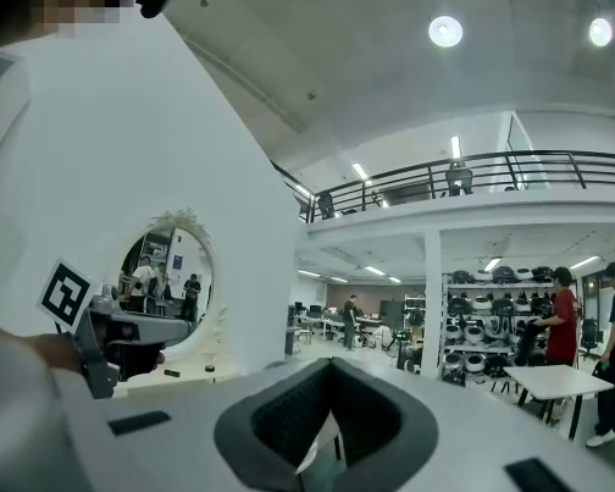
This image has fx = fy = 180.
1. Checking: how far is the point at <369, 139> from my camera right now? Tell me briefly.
The point at <369, 139> has a depth from the camera of 398.2 centimeters.
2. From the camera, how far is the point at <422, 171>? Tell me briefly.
Relative to the camera, the point at <422, 171> sits at a depth of 284.3 centimeters.
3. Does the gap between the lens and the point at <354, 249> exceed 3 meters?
Yes.
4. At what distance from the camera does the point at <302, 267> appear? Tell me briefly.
The point at <302, 267> lies at roughly 591.1 centimeters from the camera.
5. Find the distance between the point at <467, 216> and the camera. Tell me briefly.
The point at <467, 216> has a depth from the camera of 200.6 centimeters.
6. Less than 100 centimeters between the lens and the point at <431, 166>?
No.
